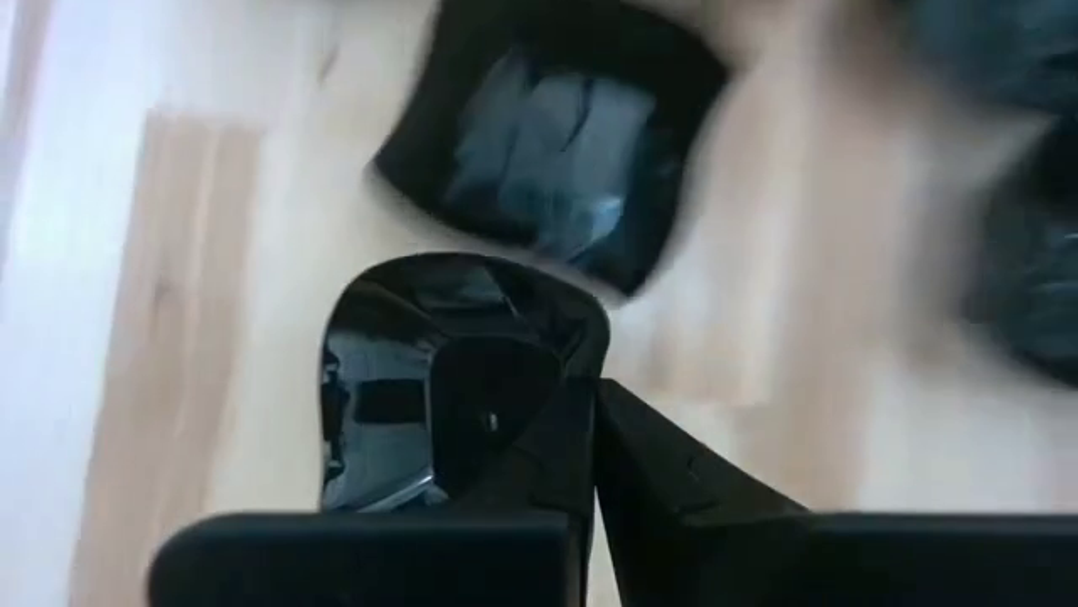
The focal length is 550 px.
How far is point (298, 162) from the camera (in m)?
0.19
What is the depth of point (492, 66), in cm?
18.4
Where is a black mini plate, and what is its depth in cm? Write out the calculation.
Pixel: (536, 145)
Edges: (425, 71), (683, 170)
Size in the image = sqrt((683 - 425)^2 + (170 - 71)^2) = 276 px
True size ≈ 9.5 cm
Distance from the camera = focal length * true size / size in the image = 550 * 9.5 / 276 = 18.9 cm
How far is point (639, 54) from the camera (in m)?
0.19
